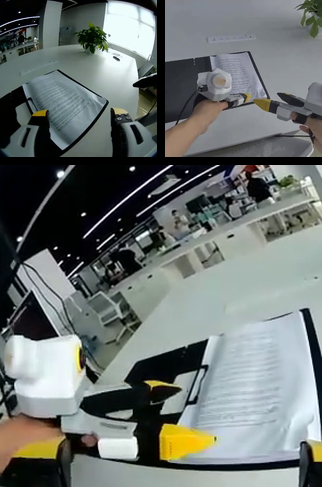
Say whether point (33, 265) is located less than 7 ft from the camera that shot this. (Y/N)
N.
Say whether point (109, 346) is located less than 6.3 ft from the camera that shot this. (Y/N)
N.
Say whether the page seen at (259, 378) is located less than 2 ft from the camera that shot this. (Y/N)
Y.
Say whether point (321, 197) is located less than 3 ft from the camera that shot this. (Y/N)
N.
